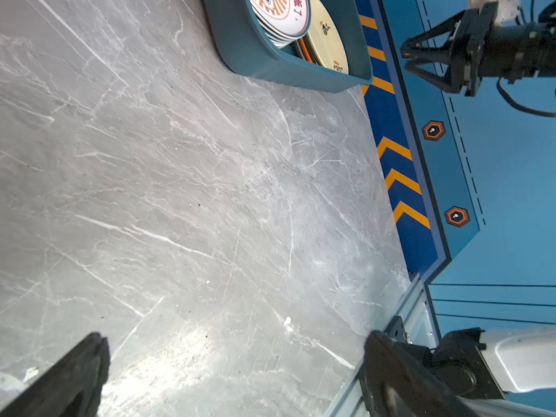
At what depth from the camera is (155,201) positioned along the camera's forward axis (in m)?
0.219

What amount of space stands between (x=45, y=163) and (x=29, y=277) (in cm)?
7.0

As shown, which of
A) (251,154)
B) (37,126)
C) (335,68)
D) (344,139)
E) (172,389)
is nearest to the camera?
(37,126)

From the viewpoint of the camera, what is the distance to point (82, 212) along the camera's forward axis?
0.174 metres

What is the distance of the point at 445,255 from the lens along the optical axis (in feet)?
2.410

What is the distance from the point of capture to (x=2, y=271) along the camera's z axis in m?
0.137

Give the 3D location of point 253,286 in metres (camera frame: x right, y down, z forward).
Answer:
(-0.029, 0.079, 0.296)

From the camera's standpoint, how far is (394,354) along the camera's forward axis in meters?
0.091

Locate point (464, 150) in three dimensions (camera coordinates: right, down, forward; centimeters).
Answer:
(41.6, -12.5, 67.9)

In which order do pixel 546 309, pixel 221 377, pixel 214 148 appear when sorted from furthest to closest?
pixel 546 309 > pixel 214 148 > pixel 221 377

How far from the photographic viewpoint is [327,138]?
0.496 meters

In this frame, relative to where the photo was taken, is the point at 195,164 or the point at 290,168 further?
the point at 290,168

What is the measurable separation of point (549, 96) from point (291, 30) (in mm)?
553

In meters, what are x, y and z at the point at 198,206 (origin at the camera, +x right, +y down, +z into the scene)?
(-0.079, -0.002, 0.255)

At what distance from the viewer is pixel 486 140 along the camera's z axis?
65.7 cm

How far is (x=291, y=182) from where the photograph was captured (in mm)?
385

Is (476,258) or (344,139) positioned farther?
(476,258)

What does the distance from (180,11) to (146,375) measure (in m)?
0.331

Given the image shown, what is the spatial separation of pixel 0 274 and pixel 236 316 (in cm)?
19.2

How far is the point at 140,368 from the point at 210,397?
74mm

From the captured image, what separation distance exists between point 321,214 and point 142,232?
11.40 inches

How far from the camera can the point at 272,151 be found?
1.193 feet

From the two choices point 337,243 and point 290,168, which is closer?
point 290,168
